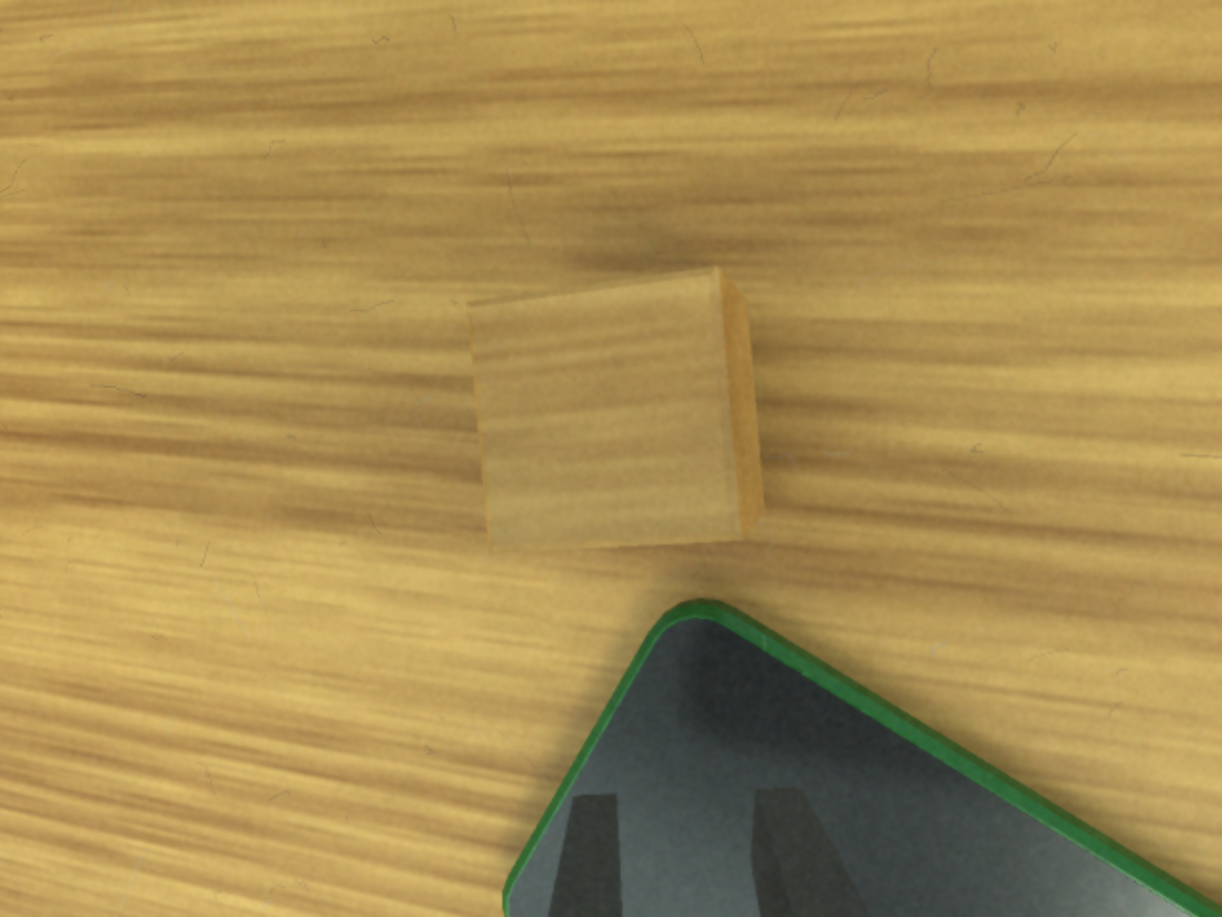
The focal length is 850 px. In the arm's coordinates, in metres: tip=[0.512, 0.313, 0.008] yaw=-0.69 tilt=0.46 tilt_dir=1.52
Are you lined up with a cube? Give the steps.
Cube: pixel (617, 413)
Going straight down, the gripper lands at: (725, 721)
Offset right in the image: about -0.010 m
Offset up in the image: about 0.051 m
Image right, in the arm's axes = (cos(yaw), sin(yaw)) = (cos(-0.69), sin(-0.69)) = (0.771, -0.637)
Image up, in the arm's axes = (-sin(yaw), cos(yaw)) = (0.637, 0.771)
Move = offset right * image right + offset up * image up = -0.010 * (0.771, -0.637) + 0.051 * (0.637, 0.771) = (0.025, 0.046) m
New position = tip + move = (0.512, 0.313) + (0.025, 0.046) = (0.537, 0.359) m
Distance to move = sqrt(0.025^2 + 0.046^2) = 0.052 m
Lined up (within 0.02 m)? 0.052 >= 0.02, so no
